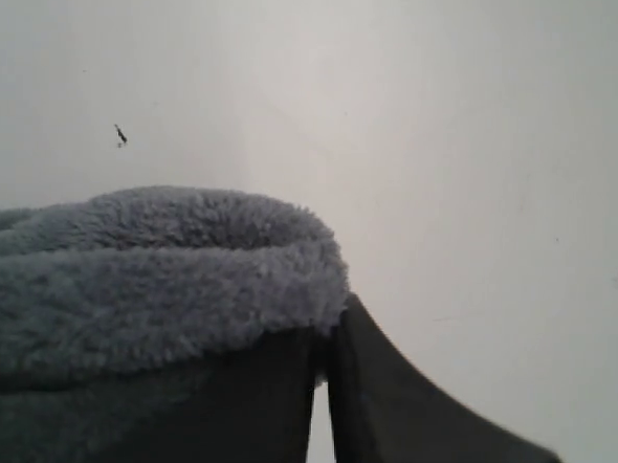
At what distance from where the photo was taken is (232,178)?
0.21m

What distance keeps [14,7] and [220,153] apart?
8.8 cm

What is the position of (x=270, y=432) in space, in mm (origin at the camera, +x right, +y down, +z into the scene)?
(-4, 24, 62)

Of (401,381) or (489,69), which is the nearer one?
(401,381)

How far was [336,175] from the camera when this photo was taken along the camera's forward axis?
0.712 feet

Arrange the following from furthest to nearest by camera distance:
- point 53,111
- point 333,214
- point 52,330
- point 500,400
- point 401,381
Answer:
point 500,400
point 333,214
point 53,111
point 52,330
point 401,381

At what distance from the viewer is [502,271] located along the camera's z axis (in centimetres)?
23.9

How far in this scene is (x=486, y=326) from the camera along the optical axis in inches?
9.40

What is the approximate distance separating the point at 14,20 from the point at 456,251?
197mm

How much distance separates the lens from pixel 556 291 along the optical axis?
247 millimetres

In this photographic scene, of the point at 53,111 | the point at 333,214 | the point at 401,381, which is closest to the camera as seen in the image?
the point at 401,381

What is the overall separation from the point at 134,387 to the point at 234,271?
3.1 cm

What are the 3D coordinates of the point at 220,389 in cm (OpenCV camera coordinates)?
(-1.3, 2.3, 7.6)

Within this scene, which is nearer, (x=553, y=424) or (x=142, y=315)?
(x=142, y=315)

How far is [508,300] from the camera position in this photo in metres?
0.24

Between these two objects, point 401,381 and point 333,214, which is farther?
point 333,214

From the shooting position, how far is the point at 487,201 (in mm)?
235

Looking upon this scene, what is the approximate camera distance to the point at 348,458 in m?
0.08

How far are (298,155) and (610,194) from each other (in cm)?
15.6

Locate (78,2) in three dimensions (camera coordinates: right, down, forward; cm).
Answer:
(-8.4, -8.4, 18.9)

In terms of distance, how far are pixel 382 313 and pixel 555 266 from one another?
0.09 meters

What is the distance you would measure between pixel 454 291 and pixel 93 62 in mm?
176

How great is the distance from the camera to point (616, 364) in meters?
0.26
